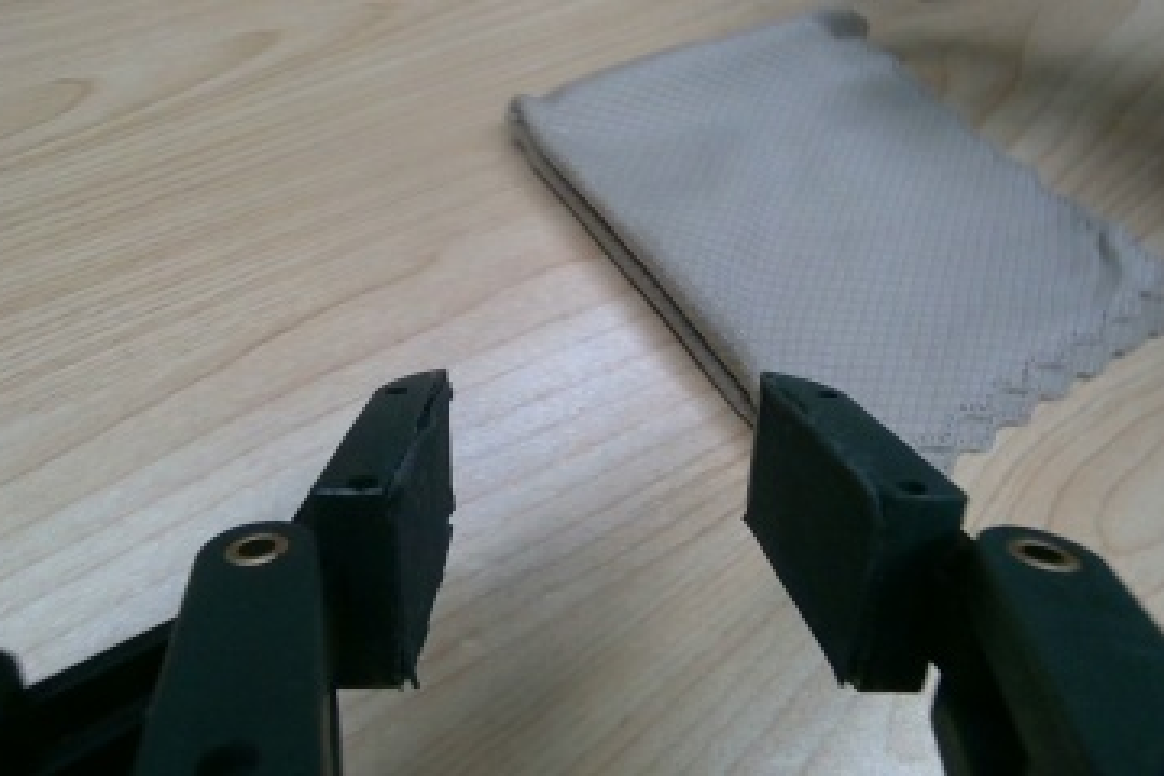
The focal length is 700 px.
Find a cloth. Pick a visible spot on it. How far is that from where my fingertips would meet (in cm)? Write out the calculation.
Where the fingertips would meet: at (593, 435), depth ~ 11.4 cm
Cloth: at (855, 253), depth ~ 17.5 cm
Forward = object depth - fingertip depth = 17.5 - 11.4 = 6.1 cm
Right of the fingertips ~ 7.1 cm
Down from the fingertips ~ -4.1 cm
Distance = sqrt(forward**2 + right**2 + down**2) = sqrt(6.1**2 + 7.1**2 + (-4.1)**2) = 10.2 cm
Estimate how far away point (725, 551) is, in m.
0.13
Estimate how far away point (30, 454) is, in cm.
12.6
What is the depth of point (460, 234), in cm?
16.5
